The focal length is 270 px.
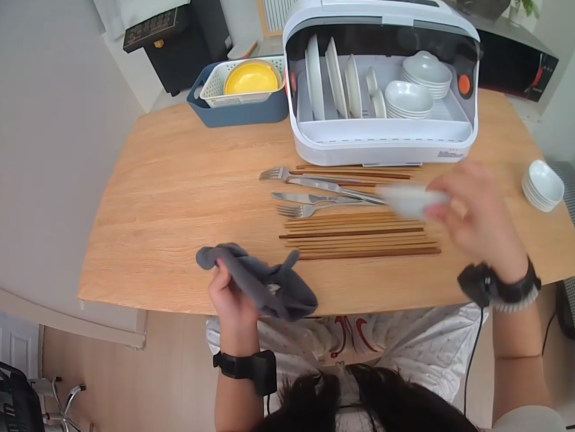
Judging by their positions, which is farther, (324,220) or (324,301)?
(324,220)

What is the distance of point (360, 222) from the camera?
43.8 cm

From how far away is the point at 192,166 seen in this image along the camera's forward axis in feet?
1.90

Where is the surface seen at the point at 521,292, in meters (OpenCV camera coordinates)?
(0.247, 0.079, 0.190)

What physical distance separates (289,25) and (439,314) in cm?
68.5

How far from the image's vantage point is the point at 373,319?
31.91 inches

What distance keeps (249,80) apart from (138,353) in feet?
4.89

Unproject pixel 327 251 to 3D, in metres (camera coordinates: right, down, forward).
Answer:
(0.064, 0.057, 0.421)

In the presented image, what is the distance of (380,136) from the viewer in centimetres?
48.1

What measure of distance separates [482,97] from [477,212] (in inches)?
23.56

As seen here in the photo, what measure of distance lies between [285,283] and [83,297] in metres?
0.54

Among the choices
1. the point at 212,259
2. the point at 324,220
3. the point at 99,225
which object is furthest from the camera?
the point at 99,225

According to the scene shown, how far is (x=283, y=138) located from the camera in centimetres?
57.2

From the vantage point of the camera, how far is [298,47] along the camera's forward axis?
1.484 feet

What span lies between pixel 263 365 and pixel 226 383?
0.07 m

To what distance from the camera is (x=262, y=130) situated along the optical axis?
0.60 m

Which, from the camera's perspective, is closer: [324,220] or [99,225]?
[324,220]

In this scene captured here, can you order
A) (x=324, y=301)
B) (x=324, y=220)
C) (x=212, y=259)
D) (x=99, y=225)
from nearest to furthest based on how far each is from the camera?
(x=212, y=259) → (x=324, y=301) → (x=324, y=220) → (x=99, y=225)

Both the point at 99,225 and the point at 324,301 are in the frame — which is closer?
the point at 324,301

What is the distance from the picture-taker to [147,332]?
1.25m

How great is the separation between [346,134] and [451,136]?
0.743 ft

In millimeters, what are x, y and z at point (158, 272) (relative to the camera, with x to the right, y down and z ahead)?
(-250, 105, 459)

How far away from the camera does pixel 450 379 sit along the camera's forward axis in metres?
0.41
